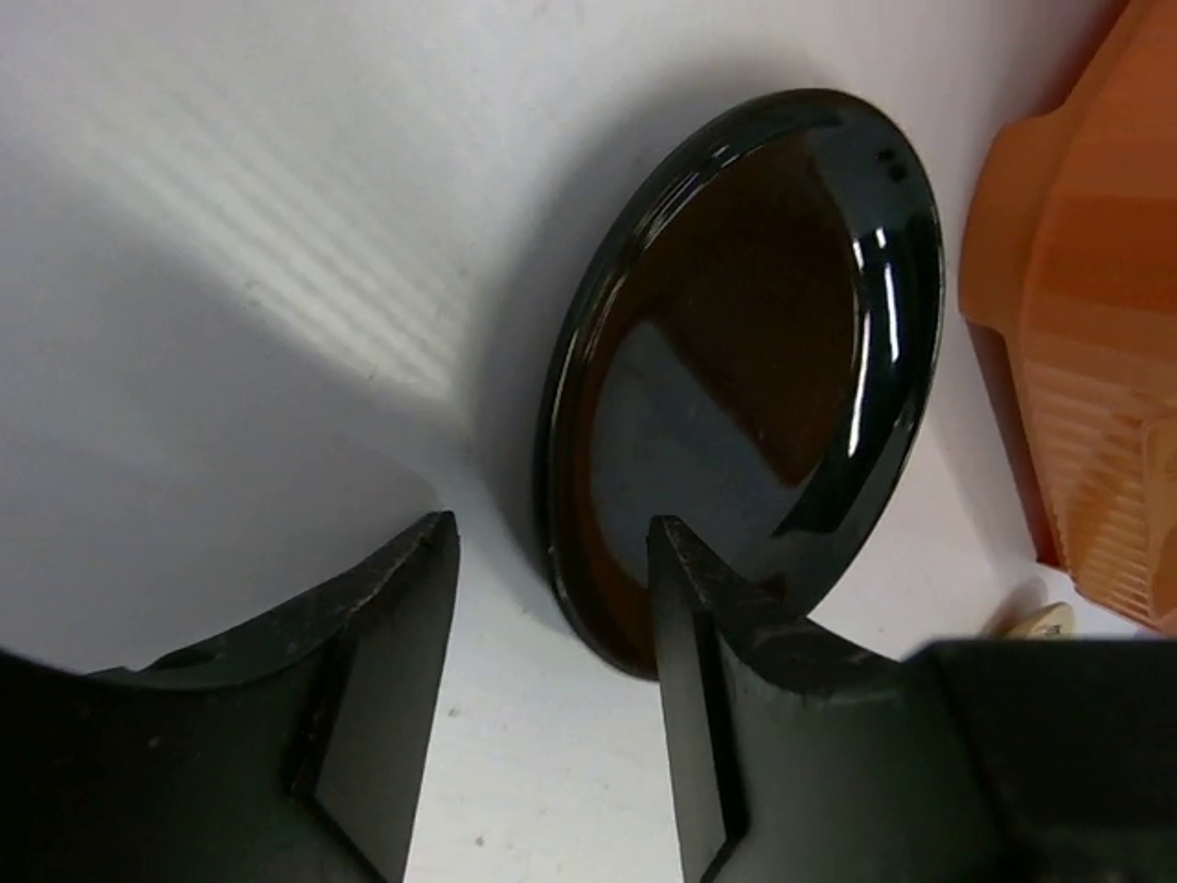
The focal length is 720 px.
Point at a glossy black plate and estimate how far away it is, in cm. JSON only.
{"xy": [742, 376], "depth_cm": 18.7}
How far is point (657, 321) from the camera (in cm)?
16.1
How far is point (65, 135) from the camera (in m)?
0.094
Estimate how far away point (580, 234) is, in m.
0.150
